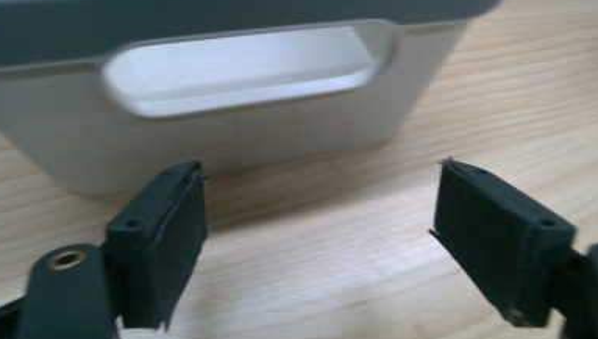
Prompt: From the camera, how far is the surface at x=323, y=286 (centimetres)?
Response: roughly 12.6 centimetres

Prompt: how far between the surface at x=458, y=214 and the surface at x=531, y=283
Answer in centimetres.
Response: roughly 2.3 centimetres

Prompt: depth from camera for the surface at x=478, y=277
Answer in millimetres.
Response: roughly 82 millimetres

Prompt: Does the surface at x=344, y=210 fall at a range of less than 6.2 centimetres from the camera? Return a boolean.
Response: false

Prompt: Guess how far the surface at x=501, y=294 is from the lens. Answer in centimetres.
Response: roughly 7.5 centimetres

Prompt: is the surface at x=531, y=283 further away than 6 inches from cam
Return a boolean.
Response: false

